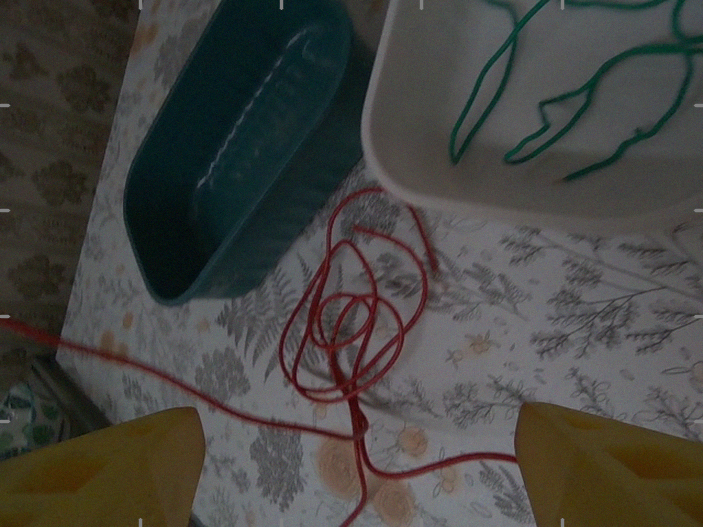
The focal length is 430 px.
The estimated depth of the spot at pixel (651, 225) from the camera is 13.9 centimeters.
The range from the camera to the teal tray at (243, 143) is 38.3 centimeters.
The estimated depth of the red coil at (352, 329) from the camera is 28.6 centimeters.
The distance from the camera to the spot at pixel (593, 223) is 14.8 centimeters.
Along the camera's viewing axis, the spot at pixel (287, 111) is 35.0 centimeters out.
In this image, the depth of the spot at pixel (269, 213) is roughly 27.4 centimeters.
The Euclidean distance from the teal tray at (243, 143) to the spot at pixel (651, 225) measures 32.8 centimeters.
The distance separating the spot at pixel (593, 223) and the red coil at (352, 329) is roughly 17.2 centimeters.
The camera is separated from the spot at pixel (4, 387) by 61.7 centimeters.
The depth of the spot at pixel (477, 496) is 22.1 centimeters.
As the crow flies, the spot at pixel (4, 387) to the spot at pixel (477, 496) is 69.8 centimeters.
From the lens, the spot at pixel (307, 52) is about 34.5 centimeters away.
